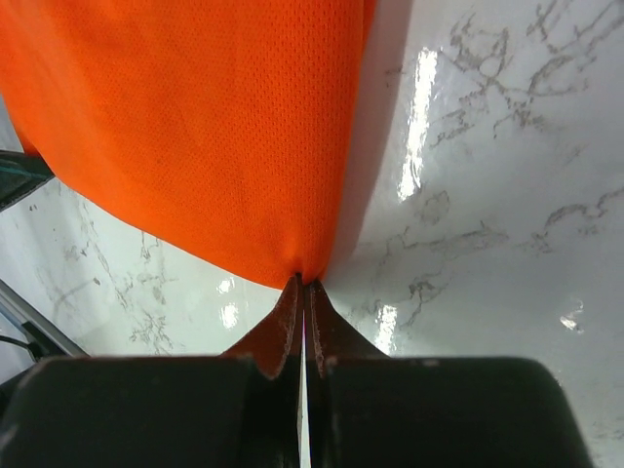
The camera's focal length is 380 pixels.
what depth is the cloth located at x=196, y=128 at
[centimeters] 14.1cm
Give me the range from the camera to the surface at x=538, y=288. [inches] 4.1in
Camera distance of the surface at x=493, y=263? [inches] 4.2in
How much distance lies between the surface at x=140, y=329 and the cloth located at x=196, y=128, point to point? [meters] 0.204m
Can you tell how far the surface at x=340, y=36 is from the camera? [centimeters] 9.9cm
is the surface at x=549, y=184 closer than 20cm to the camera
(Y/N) Y
